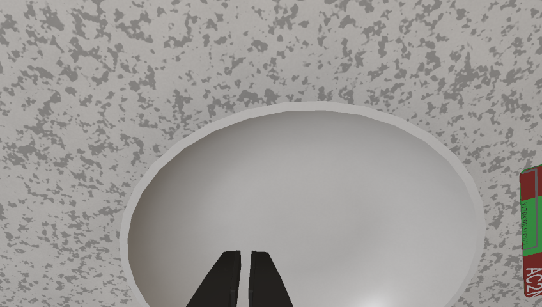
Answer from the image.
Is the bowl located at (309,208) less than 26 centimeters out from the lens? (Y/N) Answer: Y.
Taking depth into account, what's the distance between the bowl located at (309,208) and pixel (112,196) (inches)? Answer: 3 inches.
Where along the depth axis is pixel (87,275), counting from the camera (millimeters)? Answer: 187 millimeters.
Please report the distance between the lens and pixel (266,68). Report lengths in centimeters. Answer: 13 centimeters.
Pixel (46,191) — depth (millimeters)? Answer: 161 millimeters.
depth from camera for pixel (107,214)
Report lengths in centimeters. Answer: 17 centimeters.
